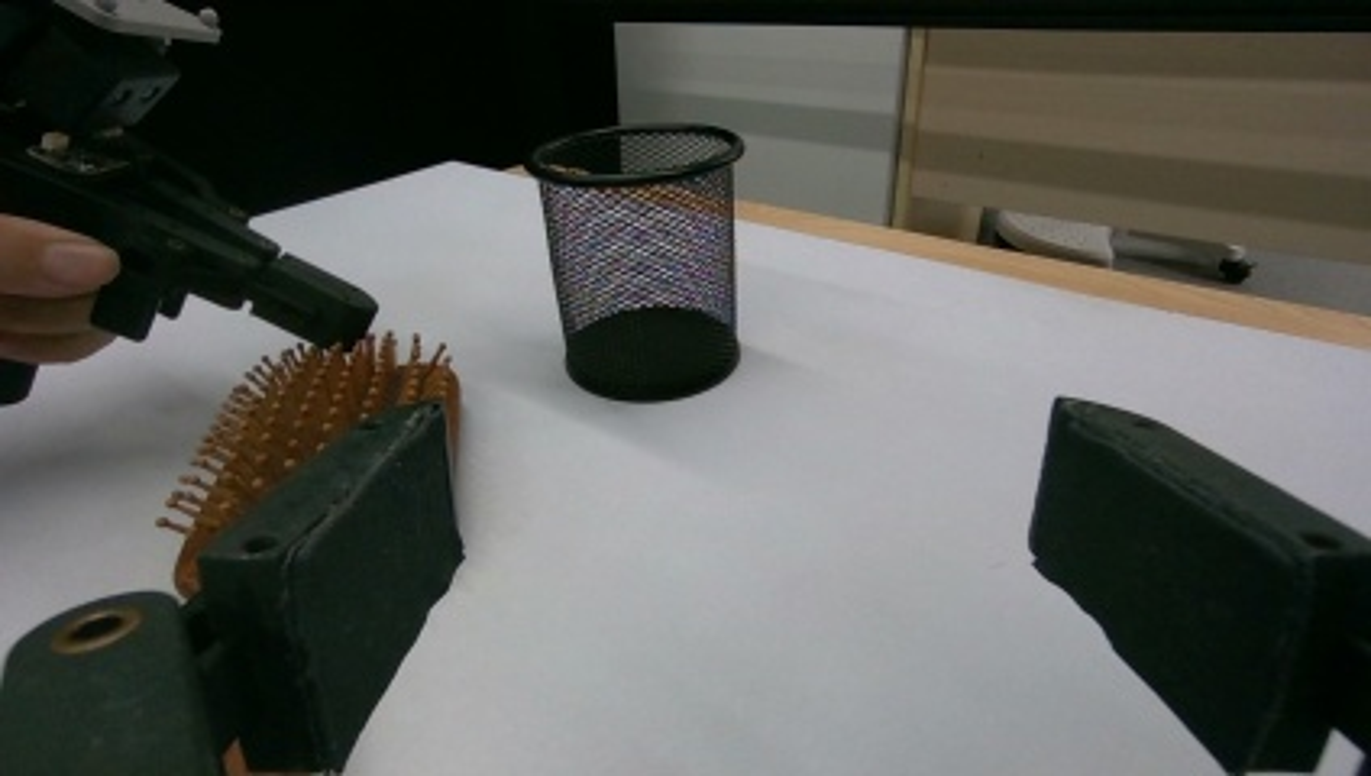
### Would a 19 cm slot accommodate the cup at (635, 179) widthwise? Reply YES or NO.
YES

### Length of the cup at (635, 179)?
Approximately 12.6 cm.

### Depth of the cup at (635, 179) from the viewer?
The depth is 25.5 cm.

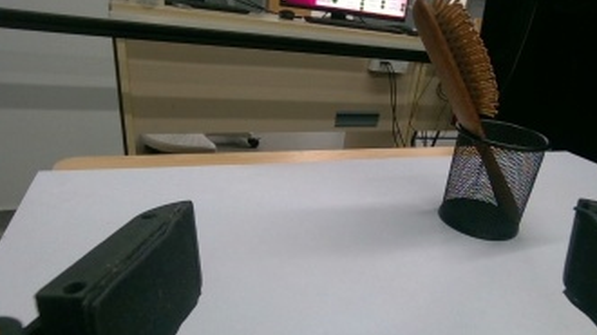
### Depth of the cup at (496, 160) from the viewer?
The depth is 35.2 cm.

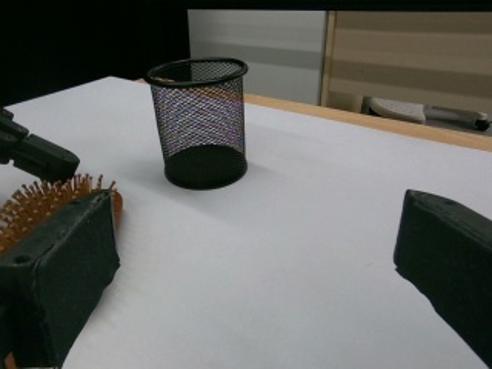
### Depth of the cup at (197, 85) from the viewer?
The depth is 25.6 cm.

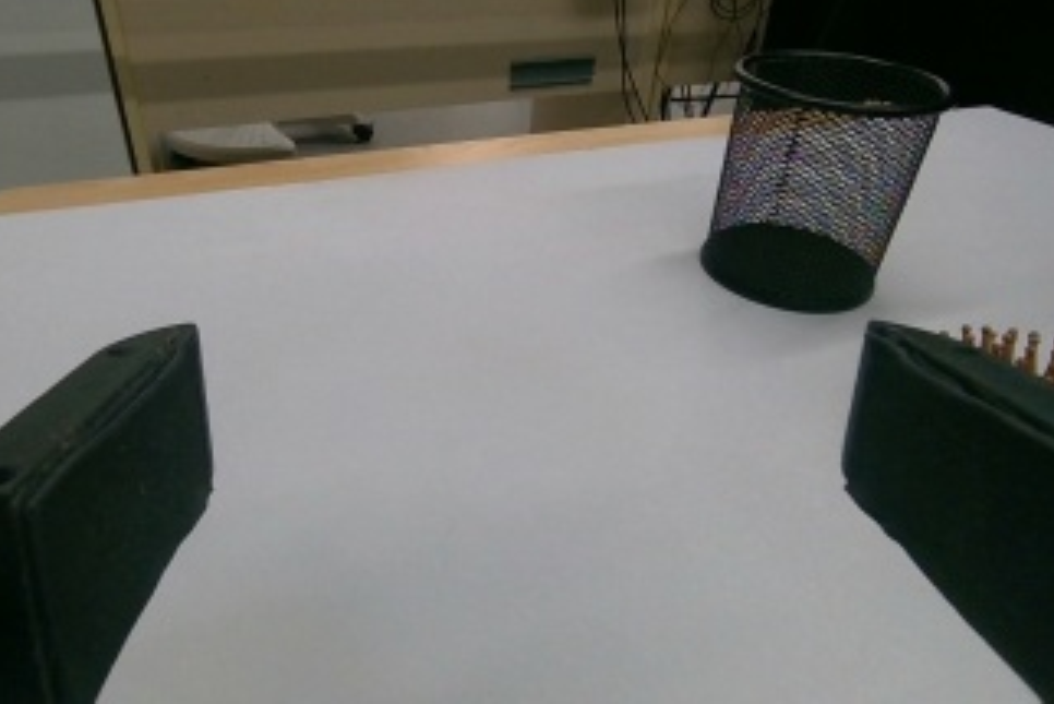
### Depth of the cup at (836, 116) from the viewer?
The depth is 28.2 cm.

